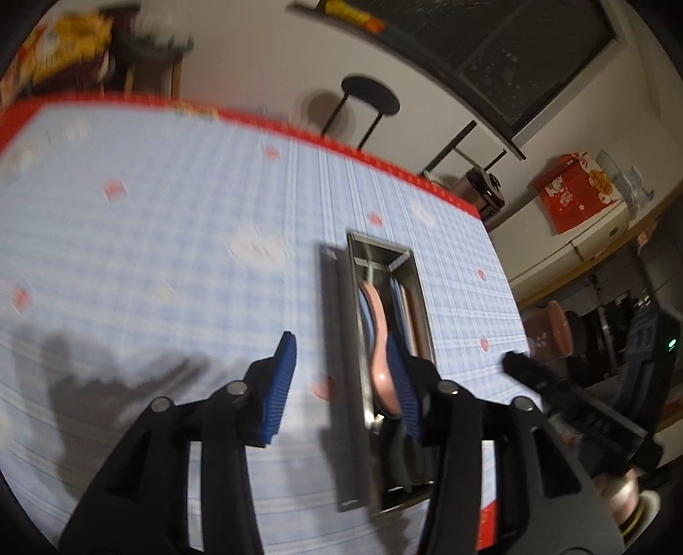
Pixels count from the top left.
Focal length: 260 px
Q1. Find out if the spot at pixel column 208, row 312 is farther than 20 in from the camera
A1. Nope.

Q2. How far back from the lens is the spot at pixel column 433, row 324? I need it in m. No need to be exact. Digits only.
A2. 0.34

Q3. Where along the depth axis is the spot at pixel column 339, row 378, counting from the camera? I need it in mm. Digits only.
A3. 239

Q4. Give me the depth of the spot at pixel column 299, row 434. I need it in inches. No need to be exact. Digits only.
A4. 8

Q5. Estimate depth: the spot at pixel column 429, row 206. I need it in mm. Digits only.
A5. 502

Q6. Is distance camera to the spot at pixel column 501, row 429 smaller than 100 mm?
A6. Yep.

